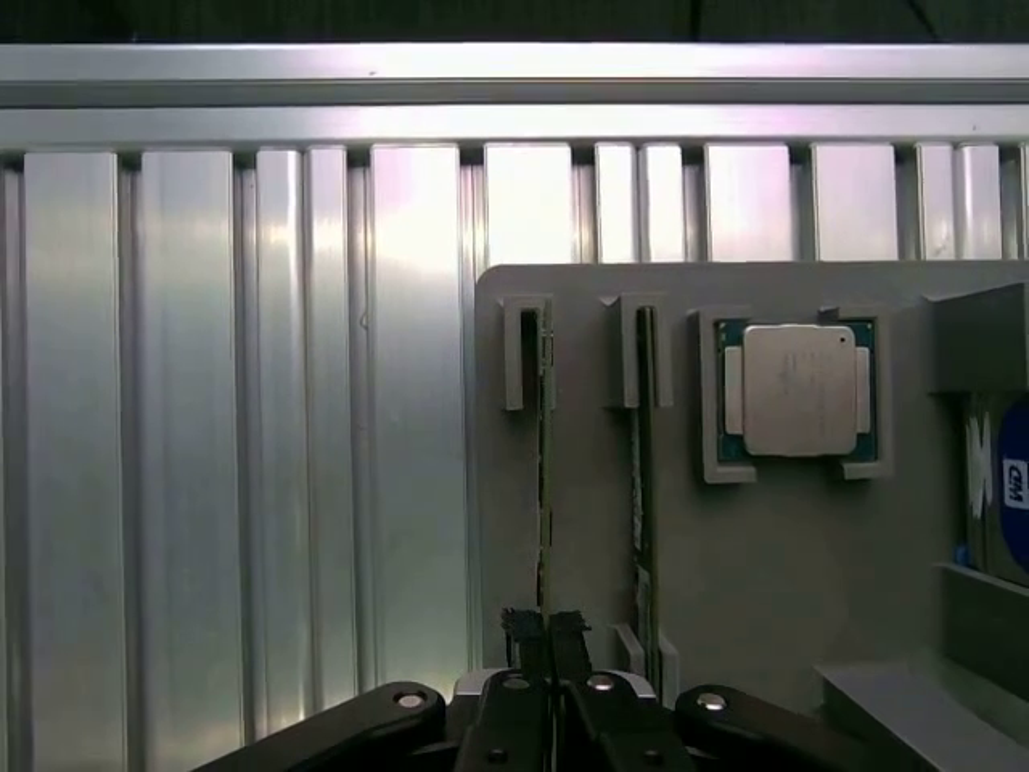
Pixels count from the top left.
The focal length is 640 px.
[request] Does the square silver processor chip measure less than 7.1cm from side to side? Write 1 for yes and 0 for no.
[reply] 1
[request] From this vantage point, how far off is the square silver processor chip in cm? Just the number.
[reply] 20.6
